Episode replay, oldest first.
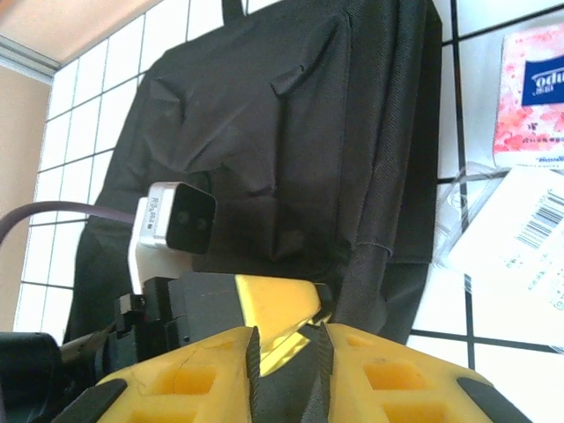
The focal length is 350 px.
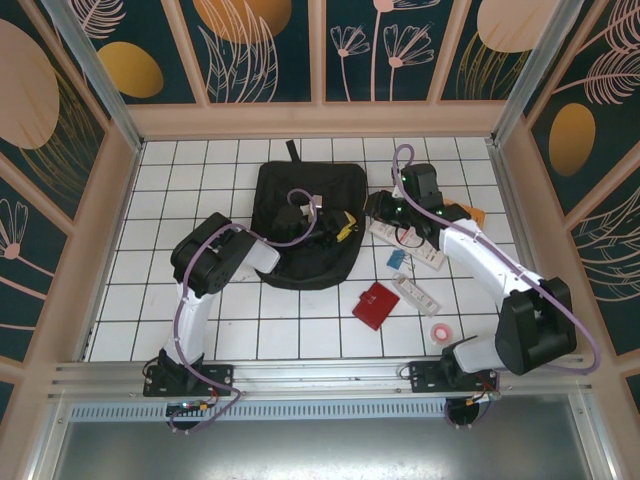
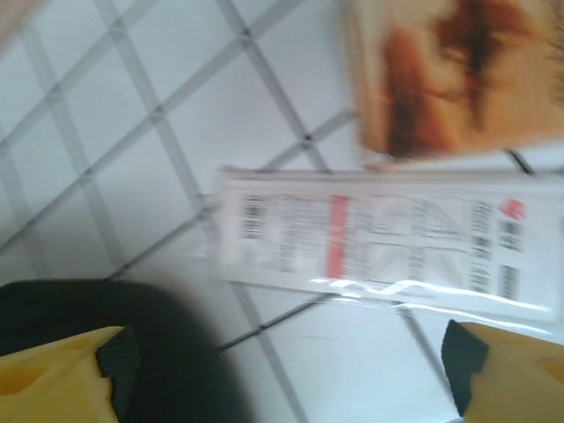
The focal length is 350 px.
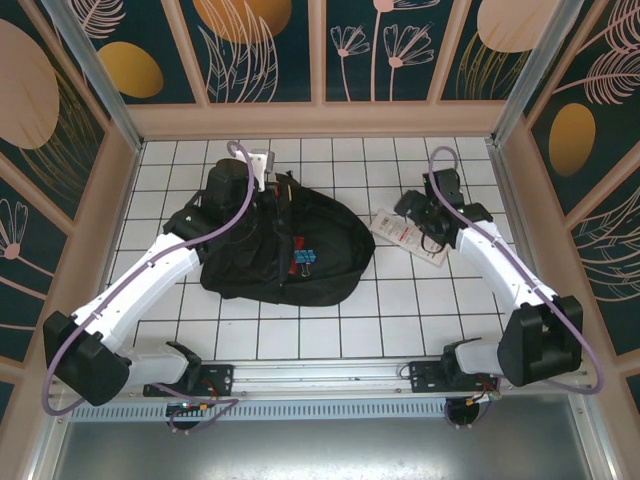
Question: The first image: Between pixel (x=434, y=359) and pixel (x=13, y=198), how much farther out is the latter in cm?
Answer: Pixel (x=13, y=198) is more remote from the camera than pixel (x=434, y=359) by 57.4 centimetres.

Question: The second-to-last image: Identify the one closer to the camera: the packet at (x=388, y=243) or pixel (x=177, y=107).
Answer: Looking at the packet at (x=388, y=243) and pixel (x=177, y=107), the camera sits closer to the packet at (x=388, y=243).

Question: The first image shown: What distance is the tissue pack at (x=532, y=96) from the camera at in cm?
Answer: The tissue pack at (x=532, y=96) sits 18.2 centimetres from the camera.

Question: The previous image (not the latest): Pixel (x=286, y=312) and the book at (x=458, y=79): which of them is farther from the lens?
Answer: Between pixel (x=286, y=312) and the book at (x=458, y=79), the one lying at greater depth is pixel (x=286, y=312).

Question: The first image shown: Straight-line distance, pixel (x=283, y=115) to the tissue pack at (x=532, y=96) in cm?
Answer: The distance of pixel (x=283, y=115) from the tissue pack at (x=532, y=96) is about 15.3 centimetres.

